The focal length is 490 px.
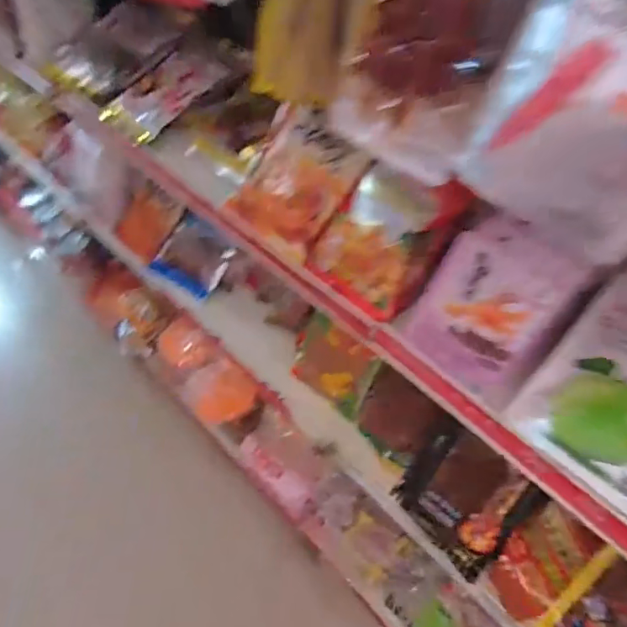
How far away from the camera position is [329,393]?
96.8 centimetres

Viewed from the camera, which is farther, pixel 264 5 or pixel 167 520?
pixel 167 520

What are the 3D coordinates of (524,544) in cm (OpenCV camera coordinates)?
(33.6, 36.8, 77.4)

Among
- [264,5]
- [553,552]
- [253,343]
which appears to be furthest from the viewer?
[253,343]

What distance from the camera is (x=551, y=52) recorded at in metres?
0.295

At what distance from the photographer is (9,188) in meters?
1.851

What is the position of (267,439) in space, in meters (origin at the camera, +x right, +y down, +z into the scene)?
(-0.104, 0.286, 1.099)

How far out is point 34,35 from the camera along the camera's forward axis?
3.315 ft

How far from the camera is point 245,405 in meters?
1.121

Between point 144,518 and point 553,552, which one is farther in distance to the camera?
point 144,518

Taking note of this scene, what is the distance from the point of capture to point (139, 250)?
1.245 m

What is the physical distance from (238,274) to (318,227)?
1.426ft

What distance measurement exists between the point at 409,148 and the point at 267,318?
28.14 inches

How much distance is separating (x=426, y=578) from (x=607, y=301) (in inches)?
27.83

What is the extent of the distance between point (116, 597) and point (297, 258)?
5.261ft

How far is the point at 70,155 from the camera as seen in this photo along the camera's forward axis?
121.6 cm

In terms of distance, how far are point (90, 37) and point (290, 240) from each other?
2.268ft

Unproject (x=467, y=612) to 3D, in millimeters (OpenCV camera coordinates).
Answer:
(297, 575, 934)

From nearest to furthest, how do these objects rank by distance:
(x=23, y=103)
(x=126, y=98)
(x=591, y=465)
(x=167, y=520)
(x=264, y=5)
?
1. (x=591, y=465)
2. (x=264, y=5)
3. (x=126, y=98)
4. (x=23, y=103)
5. (x=167, y=520)

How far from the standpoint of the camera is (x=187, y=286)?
45.83 inches

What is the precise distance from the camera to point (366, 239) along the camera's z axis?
2.235ft

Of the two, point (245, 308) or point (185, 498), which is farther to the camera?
point (185, 498)

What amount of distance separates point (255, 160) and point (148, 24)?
1.543ft
